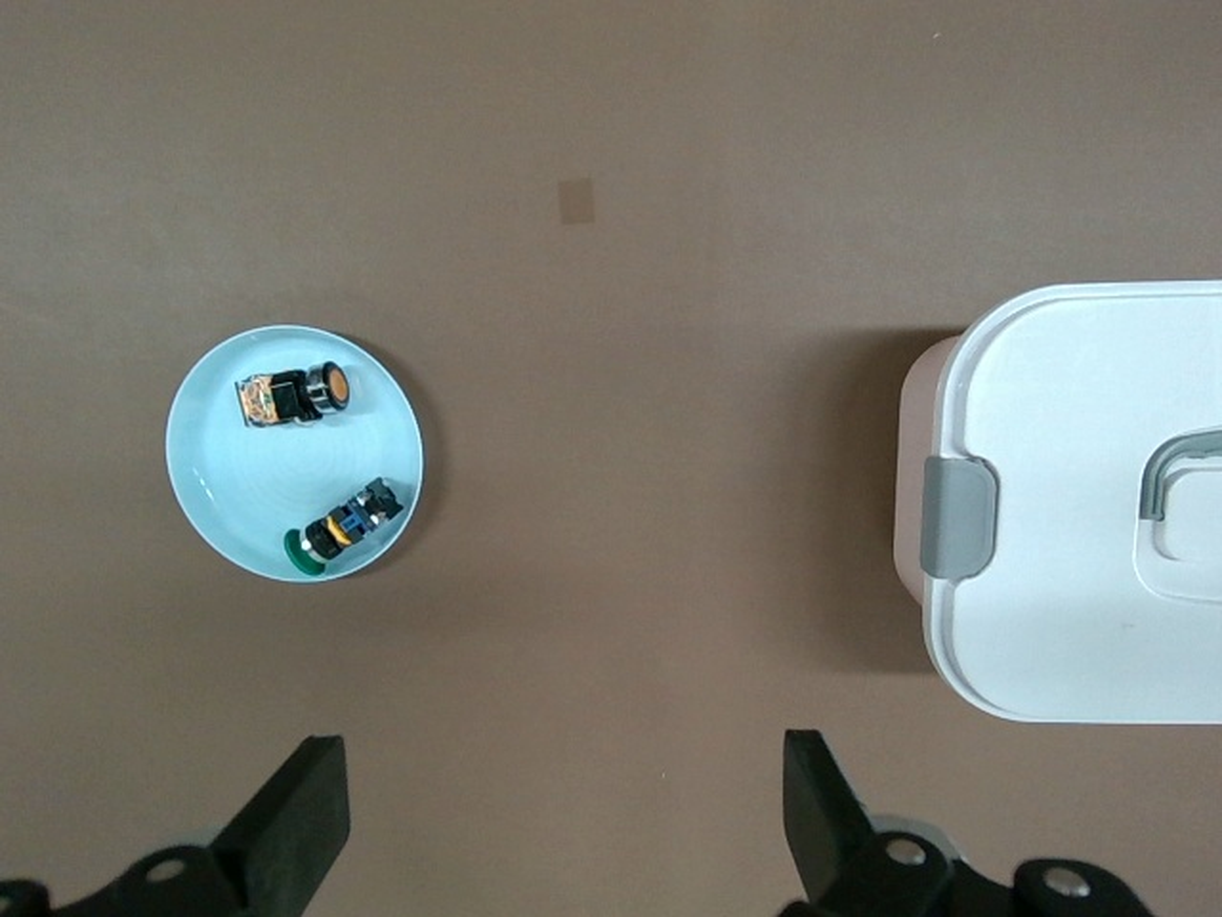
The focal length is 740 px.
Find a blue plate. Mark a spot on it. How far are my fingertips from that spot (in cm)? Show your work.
Where the fingertips would meet: at (570, 746), depth ≈ 16.4 cm
Blue plate: at (249, 482), depth ≈ 54.4 cm
Ahead = object depth − fingertip depth = 54.4 − 16.4 = 38.0 cm
Right of the fingertips ≈ -26.1 cm
Down from the fingertips ≈ -5.1 cm
Straight-line distance = √(ahead² + right² + down²) = √(38.0² + (-26.1)² + (-5.1)²) = 46.4 cm
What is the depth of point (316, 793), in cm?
13.5
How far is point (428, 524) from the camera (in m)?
0.550
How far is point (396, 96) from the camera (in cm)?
50.3
